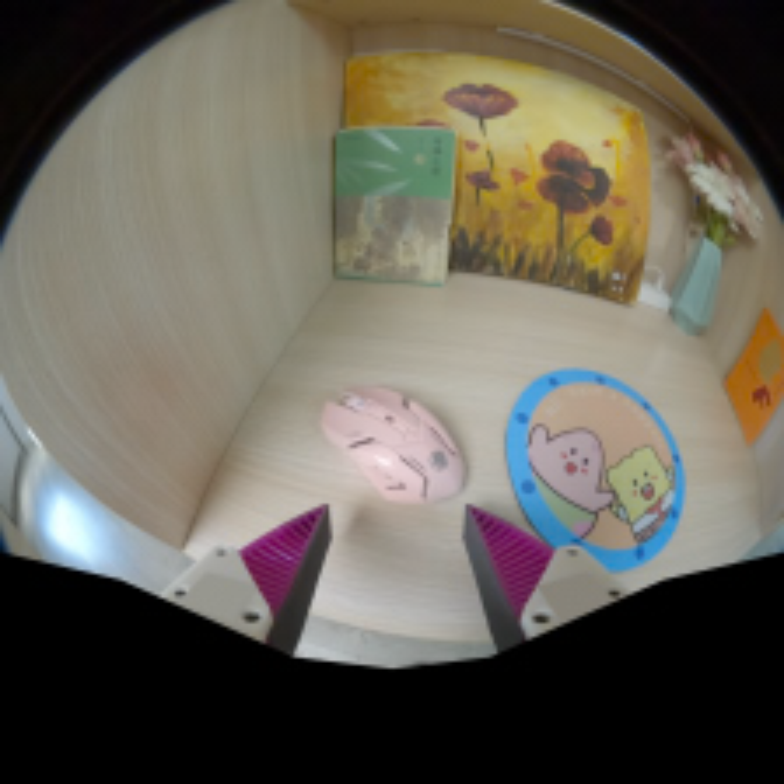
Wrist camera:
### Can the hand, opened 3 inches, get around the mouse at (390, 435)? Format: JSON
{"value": true}

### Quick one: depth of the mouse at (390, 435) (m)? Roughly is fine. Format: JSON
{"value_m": 0.21}

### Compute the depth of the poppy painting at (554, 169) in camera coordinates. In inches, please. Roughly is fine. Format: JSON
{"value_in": 12}

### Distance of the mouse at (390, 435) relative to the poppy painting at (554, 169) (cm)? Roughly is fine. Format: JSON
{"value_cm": 43}

